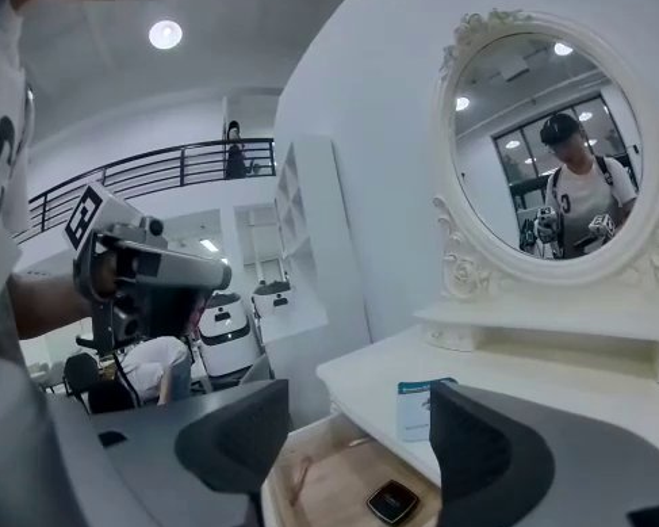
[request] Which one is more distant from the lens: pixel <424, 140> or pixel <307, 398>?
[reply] Pixel <307, 398>.
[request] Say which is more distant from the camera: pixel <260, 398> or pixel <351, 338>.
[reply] Pixel <351, 338>.
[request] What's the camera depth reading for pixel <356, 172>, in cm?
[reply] 105.5 centimetres.
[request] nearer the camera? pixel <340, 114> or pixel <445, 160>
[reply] Pixel <445, 160>.
